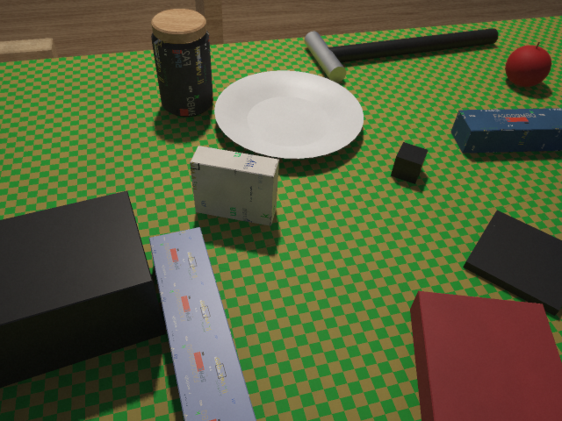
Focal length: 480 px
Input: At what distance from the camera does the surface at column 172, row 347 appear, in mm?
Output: 373 mm
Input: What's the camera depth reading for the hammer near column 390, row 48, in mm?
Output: 756 mm
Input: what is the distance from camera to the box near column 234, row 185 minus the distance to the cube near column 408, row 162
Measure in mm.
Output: -74 mm
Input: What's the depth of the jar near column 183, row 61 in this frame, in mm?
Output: 576 mm
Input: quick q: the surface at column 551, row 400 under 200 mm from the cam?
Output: No
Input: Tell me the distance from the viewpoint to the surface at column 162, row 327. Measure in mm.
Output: 413 mm
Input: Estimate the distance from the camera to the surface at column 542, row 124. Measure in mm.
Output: 606 mm
